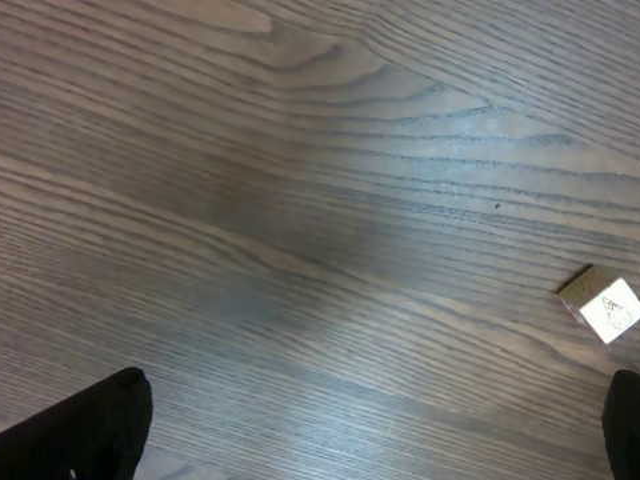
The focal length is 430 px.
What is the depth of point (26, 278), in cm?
25.7
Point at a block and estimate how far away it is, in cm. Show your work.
Position in the image: (599, 299)
Endpoints: (580, 274), (624, 329)
Apparent size = √((624 - 580)² + (329 - 274)²) = 70 px
True size ≈ 4.0 cm
Depth = focal length · true size / apparent size = 430 · 4.0 / 70 = 24.6 cm
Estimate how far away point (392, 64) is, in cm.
24.7
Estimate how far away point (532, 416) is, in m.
0.294
